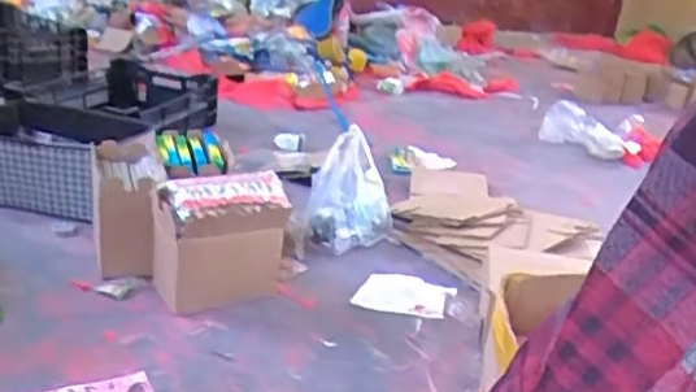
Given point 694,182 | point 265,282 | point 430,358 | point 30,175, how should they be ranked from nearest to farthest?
point 694,182 < point 430,358 < point 265,282 < point 30,175

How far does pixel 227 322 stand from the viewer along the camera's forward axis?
146.9 centimetres

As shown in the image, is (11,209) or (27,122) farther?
(27,122)

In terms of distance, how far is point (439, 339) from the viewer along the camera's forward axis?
1489 millimetres

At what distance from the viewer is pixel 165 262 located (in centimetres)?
150.8

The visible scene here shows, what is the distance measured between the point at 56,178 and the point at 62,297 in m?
0.41

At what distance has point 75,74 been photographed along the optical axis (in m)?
2.74

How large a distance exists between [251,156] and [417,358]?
1.08 meters

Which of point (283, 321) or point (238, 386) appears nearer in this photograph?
point (238, 386)

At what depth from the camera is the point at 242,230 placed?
1.46 metres

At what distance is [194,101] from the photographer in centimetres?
247.9

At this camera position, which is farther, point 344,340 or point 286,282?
point 286,282

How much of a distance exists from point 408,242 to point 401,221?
4.18 inches

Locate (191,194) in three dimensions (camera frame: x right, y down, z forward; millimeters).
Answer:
(-297, -4, 1408)

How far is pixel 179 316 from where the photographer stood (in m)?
1.48

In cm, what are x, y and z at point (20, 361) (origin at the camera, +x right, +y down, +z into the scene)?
(-58.1, 29.3, 131.6)

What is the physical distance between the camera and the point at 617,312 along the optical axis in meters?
0.24

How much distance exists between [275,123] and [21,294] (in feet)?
4.99

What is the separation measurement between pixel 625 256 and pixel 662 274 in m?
0.01

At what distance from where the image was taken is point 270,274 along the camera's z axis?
5.301 feet

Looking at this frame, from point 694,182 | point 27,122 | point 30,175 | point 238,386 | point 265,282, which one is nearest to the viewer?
point 694,182

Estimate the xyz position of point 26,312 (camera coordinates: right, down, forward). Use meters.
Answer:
(-0.619, 0.224, 1.429)

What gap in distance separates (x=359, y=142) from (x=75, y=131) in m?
0.96
